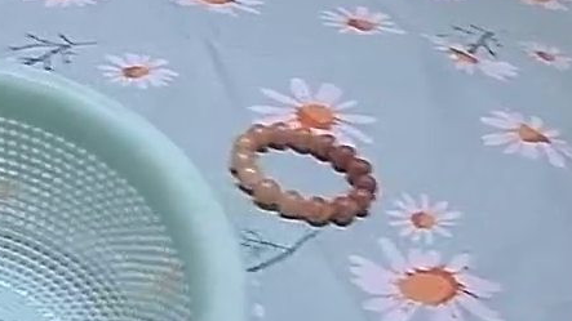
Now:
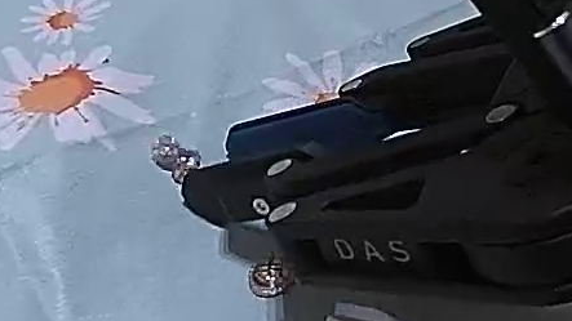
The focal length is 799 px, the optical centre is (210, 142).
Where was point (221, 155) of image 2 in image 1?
out of view
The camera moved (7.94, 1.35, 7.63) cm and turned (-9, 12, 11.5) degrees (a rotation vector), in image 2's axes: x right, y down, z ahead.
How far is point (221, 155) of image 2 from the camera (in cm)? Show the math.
Match in image 1: out of view, so can't triangulate
Depth by eye ≈ 25.3 cm
